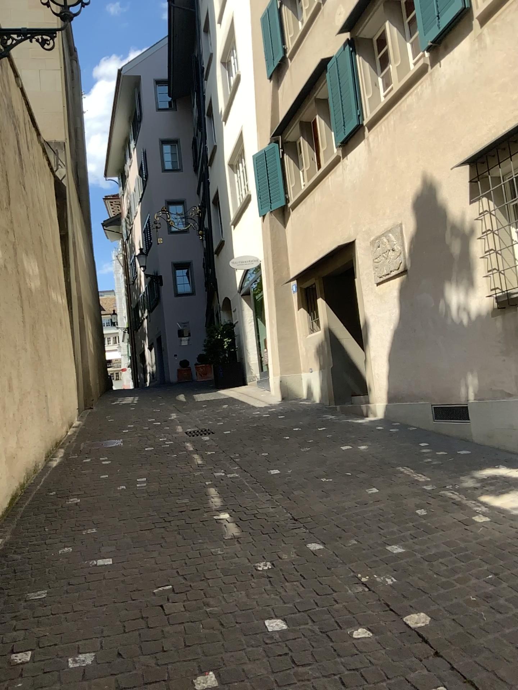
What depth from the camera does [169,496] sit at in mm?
4824

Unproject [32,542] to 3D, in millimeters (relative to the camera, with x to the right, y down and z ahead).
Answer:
(-1548, 1353, 3916)

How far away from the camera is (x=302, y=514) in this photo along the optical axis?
423 cm

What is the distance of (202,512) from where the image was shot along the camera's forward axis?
173 inches

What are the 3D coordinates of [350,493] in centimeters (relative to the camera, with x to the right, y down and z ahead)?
(73, 121, 464)

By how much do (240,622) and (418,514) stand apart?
1.77 m

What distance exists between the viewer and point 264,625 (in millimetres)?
2721

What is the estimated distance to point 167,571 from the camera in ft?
11.0

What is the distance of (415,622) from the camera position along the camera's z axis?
8.81 ft

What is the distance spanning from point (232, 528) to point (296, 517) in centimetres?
49

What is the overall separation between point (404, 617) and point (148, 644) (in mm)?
1202

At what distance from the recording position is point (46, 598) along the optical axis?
3100 millimetres

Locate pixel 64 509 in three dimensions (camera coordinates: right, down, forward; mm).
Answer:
(-1546, 1319, 4559)

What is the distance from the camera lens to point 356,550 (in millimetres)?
3553

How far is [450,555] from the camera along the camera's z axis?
11.0 feet
